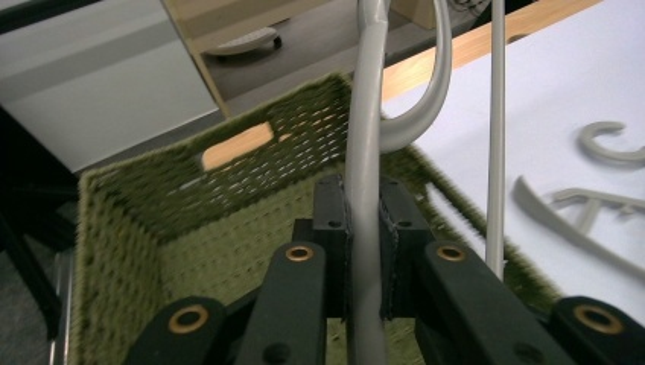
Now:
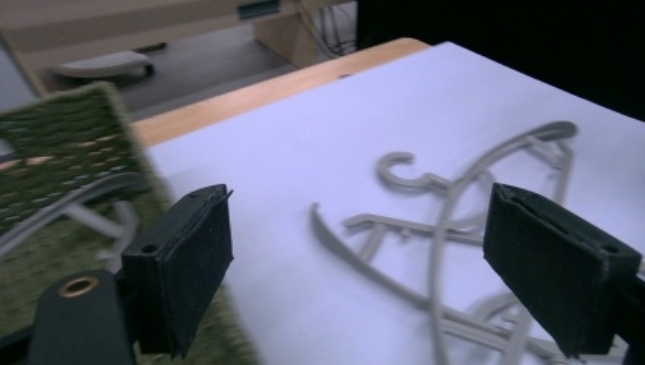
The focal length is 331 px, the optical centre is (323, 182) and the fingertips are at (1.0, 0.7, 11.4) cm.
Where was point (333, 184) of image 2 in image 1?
[531, 157]
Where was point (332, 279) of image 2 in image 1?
[546, 250]
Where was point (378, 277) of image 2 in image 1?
[600, 253]
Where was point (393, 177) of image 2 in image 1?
[600, 149]
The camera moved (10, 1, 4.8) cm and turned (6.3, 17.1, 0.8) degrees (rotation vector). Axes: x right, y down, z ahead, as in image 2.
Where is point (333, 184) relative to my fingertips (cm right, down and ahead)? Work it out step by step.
Same point in image 1: (531, 157)
Lens distortion: small
Corrected for the turn = (531, 157) rotated by (-6.3, -17.1, -0.8) degrees = (412, 193)
Shift in x = 412 − 333 = 79 px
Pixels from centre = 412 − 323 = 89 px
Depth = (focal length × move right − pixels from centre × move ahead) / shift = (331 × 10 − 89 × 4.8) / 79 = (3310 − 427.2) / 79 = 2882.8 / 79 = 36.5 cm
Right of the camera = (x − centre x) × depth / focal length = (333 − 323) × 36.5 / 331 = 1.1 cm
Down from the camera = (y − centre y) × depth / focal length = (184 − 182) × 36.5 / 331 = 0.2 cm
From the fingertips = (right, down, depth) − fingertips = (1.1, 0.2, 36.5) − (1.0, 0.7, 11.4) = (0.1, -0.5, 25.1) cm
Between the fingers? no
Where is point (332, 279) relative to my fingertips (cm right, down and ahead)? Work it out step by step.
Same point in image 1: (546, 250)
Lens distortion: small
Corrected for the turn = (546, 250) rotated by (-6.3, -17.1, -0.8) degrees = (428, 275)
Shift in x = 428 − 332 = 96 px
Pixels from centre = 428 − 323 = 105 px
Depth = (focal length × move right − pixels from centre × move ahead) / shift = (331 × 10 − 105 × 4.8) / 96 = (3310 − 504) / 96 = 2806 / 96 = 29.2 cm
Right of the camera = (x − centre x) × depth / focal length = (332 − 323) × 29.2 / 331 = 0.8 cm
Down from the camera = (y − centre y) × depth / focal length = (279 − 182) × 29.2 / 331 = 8.6 cm
From the fingertips = (right, down, depth) − fingertips = (0.8, 8.6, 29.2) − (1.0, 0.7, 11.4) = (-0.2, 7.9, 17.8) cm
Between the fingers? no
